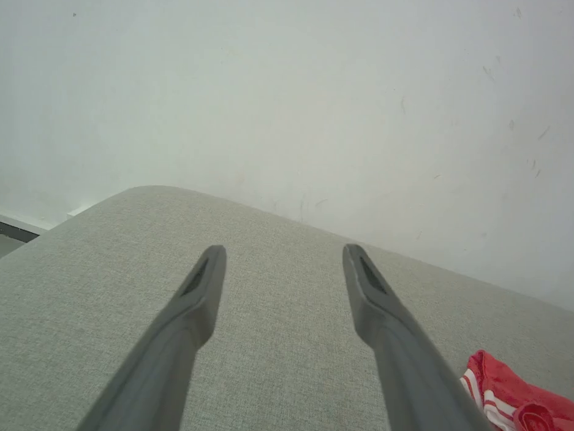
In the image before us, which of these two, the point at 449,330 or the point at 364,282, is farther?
the point at 449,330

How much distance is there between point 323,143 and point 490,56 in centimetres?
31.8

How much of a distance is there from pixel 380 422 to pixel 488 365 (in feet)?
0.381

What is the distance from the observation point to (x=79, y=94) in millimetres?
634

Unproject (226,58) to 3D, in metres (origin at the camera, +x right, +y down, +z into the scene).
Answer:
(-0.112, -0.292, 0.556)

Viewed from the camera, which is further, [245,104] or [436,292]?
[245,104]

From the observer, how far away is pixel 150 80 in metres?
0.598

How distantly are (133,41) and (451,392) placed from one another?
2.325 feet

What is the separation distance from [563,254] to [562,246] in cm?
2.1

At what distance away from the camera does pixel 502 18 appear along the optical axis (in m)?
0.458

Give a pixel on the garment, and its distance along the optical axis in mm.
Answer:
(517, 407), 233 mm

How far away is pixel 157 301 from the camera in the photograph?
281mm

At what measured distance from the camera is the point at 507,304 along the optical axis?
1.360 ft

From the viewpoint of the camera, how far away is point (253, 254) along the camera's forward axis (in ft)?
1.244

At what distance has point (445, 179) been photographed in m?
0.587

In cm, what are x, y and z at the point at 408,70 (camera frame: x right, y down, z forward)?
(21.2, -25.3, 51.4)

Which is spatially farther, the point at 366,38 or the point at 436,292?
the point at 366,38

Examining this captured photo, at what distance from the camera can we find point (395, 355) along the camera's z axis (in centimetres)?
6.5
